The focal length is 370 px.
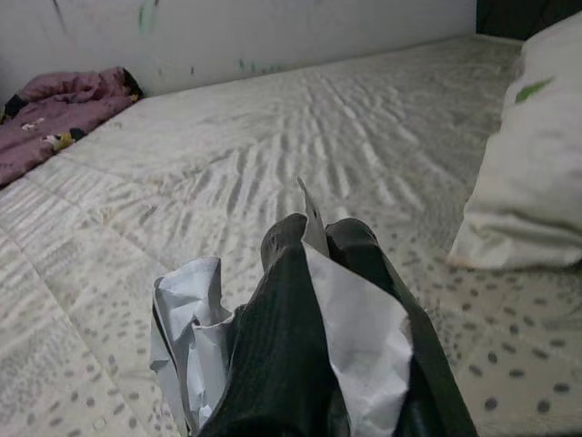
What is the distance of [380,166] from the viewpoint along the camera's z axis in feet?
1.707

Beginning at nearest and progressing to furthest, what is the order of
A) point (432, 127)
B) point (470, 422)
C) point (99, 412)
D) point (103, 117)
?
point (470, 422) → point (99, 412) → point (432, 127) → point (103, 117)

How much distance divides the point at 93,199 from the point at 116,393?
1.405ft

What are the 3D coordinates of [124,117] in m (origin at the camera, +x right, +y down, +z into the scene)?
(-0.516, -0.303, 1.152)

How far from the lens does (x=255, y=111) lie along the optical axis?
0.908 metres

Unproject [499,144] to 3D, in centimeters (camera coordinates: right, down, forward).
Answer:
(18.2, -6.2, 32.2)

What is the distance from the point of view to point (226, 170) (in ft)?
2.004

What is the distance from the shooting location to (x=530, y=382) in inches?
8.76

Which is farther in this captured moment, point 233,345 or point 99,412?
point 99,412

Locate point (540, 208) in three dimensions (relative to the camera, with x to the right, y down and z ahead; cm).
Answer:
(18.7, -0.6, 27.6)

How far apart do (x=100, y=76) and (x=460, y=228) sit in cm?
136.3

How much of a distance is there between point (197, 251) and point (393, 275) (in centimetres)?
35.8

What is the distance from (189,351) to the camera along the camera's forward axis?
76 millimetres

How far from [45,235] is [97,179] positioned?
195 mm

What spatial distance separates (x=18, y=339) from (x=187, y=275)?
361 mm

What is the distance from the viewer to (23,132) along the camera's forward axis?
3.528 ft

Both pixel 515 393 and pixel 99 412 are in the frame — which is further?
pixel 99 412

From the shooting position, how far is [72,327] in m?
0.343

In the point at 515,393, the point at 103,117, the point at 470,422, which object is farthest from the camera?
the point at 103,117

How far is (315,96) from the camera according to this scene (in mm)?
945

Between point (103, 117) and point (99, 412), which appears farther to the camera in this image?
point (103, 117)

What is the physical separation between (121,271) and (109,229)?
122 millimetres

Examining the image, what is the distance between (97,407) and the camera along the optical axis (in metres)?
0.264
